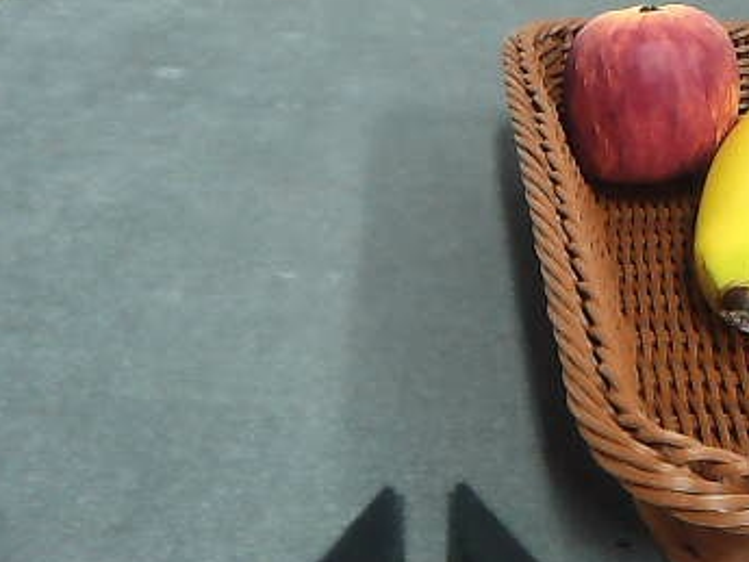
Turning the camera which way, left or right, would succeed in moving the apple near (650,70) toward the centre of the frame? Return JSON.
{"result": "right"}
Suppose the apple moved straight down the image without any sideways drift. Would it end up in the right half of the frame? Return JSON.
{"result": "yes"}
